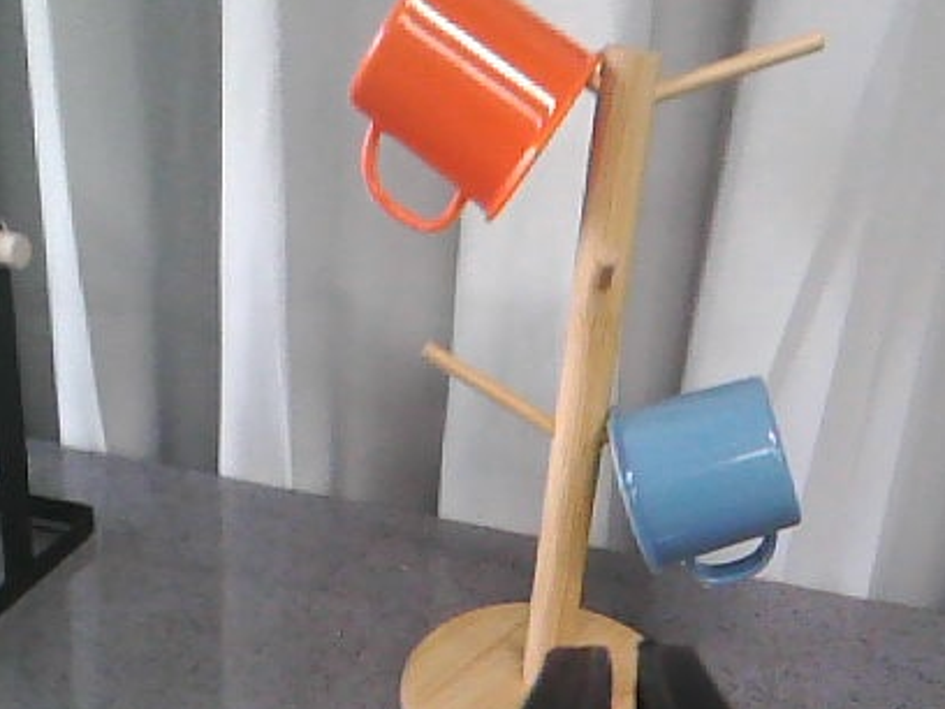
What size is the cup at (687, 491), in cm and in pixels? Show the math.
Physical size ≈ 6.9 cm
Opposite edges: (625, 509), (786, 465)
Apparent size = sqrt((786 - 625)^2 + (509 - 465)^2) = 167 px
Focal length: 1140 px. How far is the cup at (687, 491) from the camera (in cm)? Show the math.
Distance from the camera = focal length * physical size / apparent size = 1140 * 6.9 / 167 = 47.1 cm
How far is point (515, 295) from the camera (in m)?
0.628
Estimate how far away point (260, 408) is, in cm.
67.4
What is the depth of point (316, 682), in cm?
52.9
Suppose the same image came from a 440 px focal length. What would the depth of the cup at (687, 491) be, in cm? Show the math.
Distance from the camera = focal length * physical size / apparent size = 440 * 6.9 / 167 = 18.2 cm
